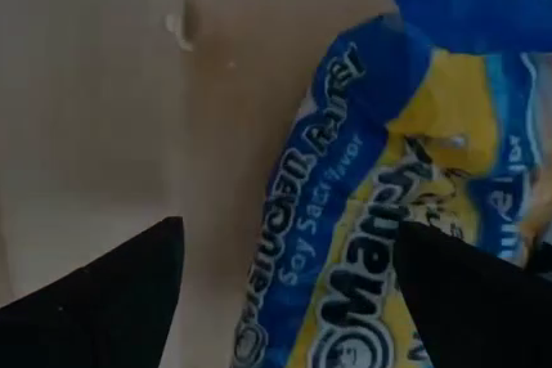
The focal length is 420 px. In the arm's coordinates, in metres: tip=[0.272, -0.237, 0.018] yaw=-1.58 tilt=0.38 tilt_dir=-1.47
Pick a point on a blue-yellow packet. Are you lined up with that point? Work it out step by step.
Blue-yellow packet: at (470, 89)
Spot straight below the gripper: (296, 240)
Gap right in the image ≈ 0.037 m
Gap up in the image ≈ 0.039 m
Image right, in the arm's axes = (cos(yaw), sin(yaw)) = (cos(-1.58), sin(-1.58)) = (-0.009, -1.000)
Image up, in the arm's axes = (-sin(yaw), cos(yaw)) = (1.000, -0.009)
Move = gap right × image right + gap up × image up = 0.037 × (-0.009, -1.000) + 0.039 × (1.000, -0.009) = (0.039, -0.037) m
Goal = tip + move = (0.272, -0.237) + (0.039, -0.037) = (0.311, -0.274) m
Length of the move = √(0.039² + (-0.037)²) = 0.054 m
Lined up (within 0.02 m)? 0.054 ≥ 0.02, so no
